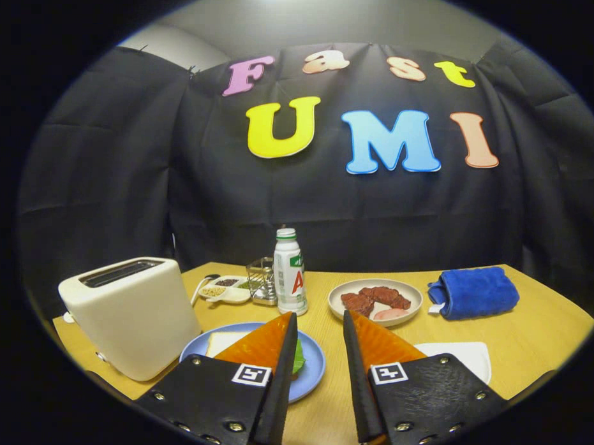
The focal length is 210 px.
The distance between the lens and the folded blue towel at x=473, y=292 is 25.5 cm.
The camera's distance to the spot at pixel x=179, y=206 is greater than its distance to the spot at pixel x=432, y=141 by 31.1 cm.
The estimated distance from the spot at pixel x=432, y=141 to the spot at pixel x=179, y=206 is 110.6 cm.
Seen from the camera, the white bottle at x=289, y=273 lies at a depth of 38.4 cm.
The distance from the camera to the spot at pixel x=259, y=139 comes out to 74.5 cm.
